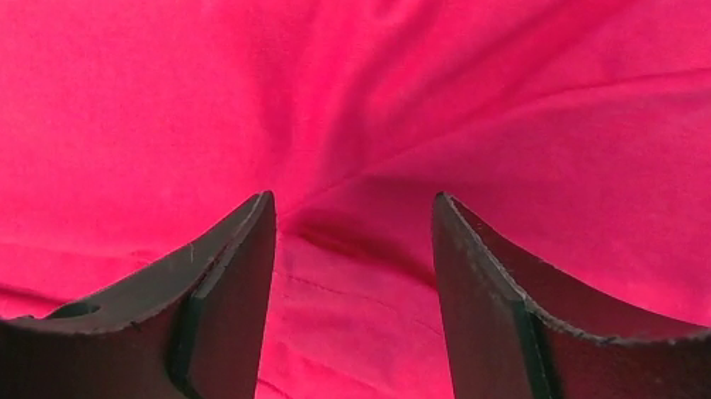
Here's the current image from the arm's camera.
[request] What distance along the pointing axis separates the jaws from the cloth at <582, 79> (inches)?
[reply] Roughly 0.9 in.
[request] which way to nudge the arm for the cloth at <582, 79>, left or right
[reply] Right.
